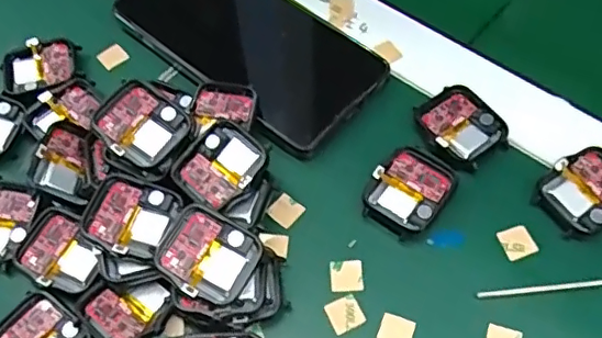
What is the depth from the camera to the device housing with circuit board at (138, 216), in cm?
29.5
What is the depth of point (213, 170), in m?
0.301
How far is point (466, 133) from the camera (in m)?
0.329
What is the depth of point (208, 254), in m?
0.280
